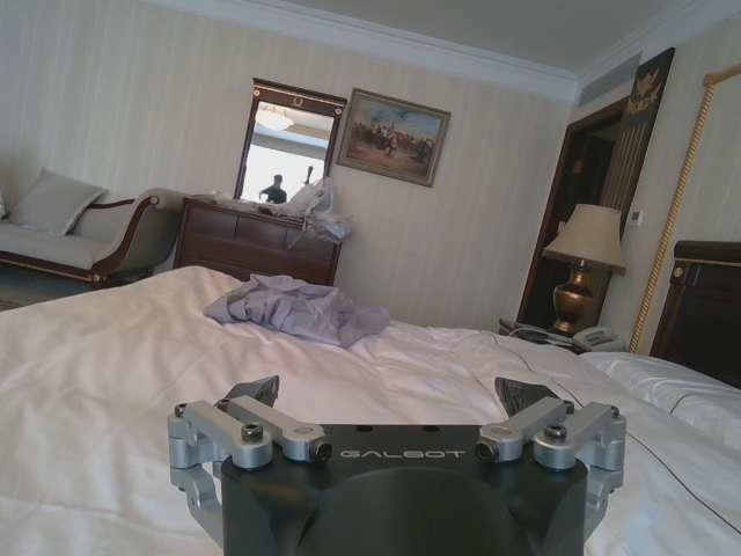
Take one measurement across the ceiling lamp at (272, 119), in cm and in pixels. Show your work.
Real span ≈ 27.0 cm
Edge pixels: (257, 113), (289, 127)
Span in the image = √((289 − 257)² + (127 − 113)²) = 35 px
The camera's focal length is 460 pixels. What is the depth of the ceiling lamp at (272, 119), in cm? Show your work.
Depth = focal length × real span ÷ span in the image = 460 × 27.0 ÷ 35 = 354.9 cm
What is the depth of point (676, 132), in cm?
228.3
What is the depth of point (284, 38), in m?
3.526
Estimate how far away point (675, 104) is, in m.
2.342
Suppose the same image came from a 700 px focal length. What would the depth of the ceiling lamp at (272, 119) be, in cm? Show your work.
Depth = focal length × real span ÷ span in the image = 700 × 27.0 ÷ 35 = 540.0 cm
